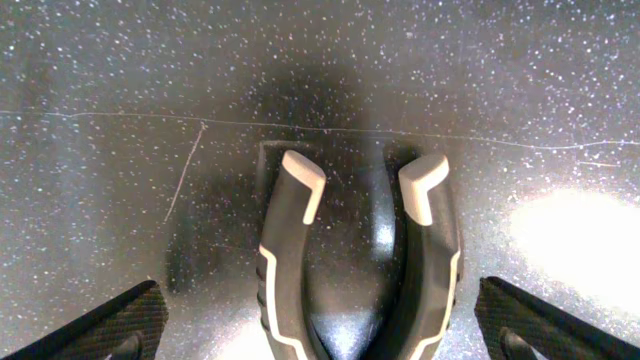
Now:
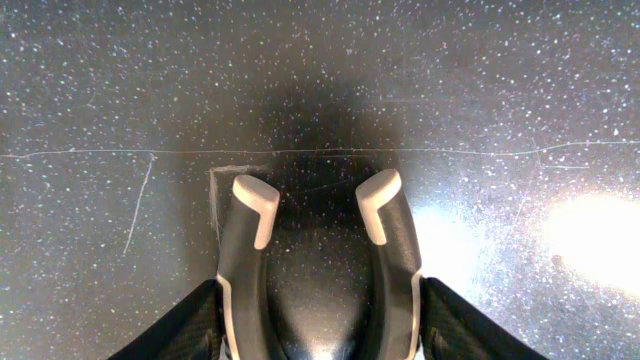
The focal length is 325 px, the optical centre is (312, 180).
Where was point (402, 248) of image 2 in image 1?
[445, 230]
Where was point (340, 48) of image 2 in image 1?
[401, 31]
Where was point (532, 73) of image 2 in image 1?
[580, 71]
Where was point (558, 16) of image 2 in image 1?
[612, 17]
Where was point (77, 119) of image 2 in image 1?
[129, 81]
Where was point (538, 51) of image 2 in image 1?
[588, 49]
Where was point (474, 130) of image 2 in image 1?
[518, 122]
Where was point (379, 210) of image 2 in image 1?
[428, 192]
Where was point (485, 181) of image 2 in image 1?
[522, 172]
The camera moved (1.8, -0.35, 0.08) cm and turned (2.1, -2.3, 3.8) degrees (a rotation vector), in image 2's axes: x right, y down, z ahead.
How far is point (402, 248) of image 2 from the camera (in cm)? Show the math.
In image 1: (445, 230)
Lens distortion: small
Corrected for the turn = (445, 230) rotated by (-2.1, 2.3, -3.8) degrees = (465, 234)
Disparity in x = 465 - 402 = 63 px
Pixels from centre = 465 - 312 = 153 px
Depth = (focal length * move right - pixels from centre * move ahead) / disparity = (325 * 1.8 - 153 * 0.08) / 63 = (585 - 12.24) / 63 = 572.76 / 63 = 9.1 cm
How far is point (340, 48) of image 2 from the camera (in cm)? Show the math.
In image 1: (401, 31)
Lens distortion: small
Corrected for the turn = (401, 31) rotated by (-2.1, 2.3, -3.8) degrees = (404, 38)
Disparity in x = 404 - 340 = 64 px
Pixels from centre = 404 - 312 = 92 px
Depth = (focal length * move right - pixels from centre * move ahead) / disparity = (325 * 1.8 - 92 * 0.08) / 64 = (585 - 7.36) / 64 = 577.64 / 64 = 9.0 cm
